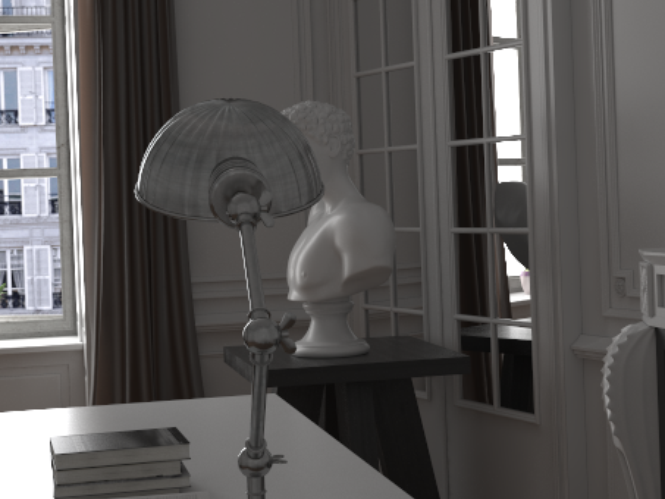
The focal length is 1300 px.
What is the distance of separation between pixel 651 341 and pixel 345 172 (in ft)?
5.01

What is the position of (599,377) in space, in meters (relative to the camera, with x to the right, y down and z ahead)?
(0.90, 0.43, 4.40)

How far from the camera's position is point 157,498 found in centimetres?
212

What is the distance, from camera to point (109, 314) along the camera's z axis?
554 cm

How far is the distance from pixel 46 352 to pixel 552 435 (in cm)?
252

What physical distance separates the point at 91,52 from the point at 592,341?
248cm

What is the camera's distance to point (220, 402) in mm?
3680

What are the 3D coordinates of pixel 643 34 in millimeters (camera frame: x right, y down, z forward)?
(988, -683, 4113)

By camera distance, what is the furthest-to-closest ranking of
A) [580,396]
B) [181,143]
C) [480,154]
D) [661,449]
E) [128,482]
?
1. [480,154]
2. [580,396]
3. [661,449]
4. [128,482]
5. [181,143]

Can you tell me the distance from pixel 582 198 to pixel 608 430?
0.78 meters

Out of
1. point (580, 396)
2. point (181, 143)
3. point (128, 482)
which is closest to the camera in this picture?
point (181, 143)

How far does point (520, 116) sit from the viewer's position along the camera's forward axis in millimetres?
4600

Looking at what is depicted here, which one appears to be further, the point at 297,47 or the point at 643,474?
the point at 297,47

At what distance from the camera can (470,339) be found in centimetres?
495

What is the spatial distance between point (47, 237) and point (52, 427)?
5.82 metres

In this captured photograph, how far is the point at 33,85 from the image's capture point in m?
8.97

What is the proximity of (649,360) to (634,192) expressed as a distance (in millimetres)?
848

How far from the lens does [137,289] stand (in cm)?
556

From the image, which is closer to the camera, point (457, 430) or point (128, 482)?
point (128, 482)

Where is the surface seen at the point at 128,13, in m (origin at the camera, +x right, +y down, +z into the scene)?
(-0.88, -1.01, 5.54)

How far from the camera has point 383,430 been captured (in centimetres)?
479

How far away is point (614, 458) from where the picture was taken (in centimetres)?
434

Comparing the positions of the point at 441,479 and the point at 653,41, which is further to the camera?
the point at 441,479
